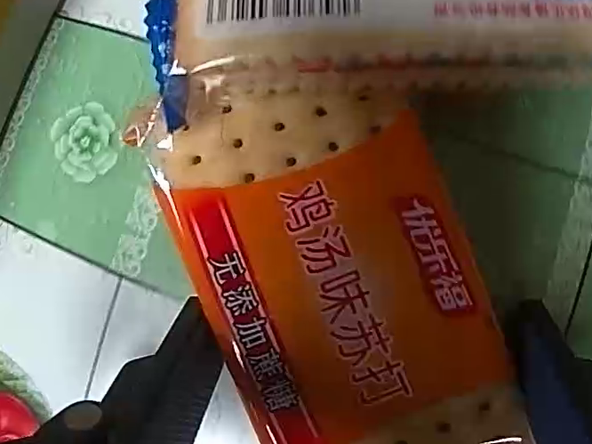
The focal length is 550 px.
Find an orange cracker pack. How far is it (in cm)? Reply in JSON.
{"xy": [324, 247], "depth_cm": 10.2}
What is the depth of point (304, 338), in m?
0.098
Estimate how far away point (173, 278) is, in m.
0.122
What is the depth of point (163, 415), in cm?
7.9
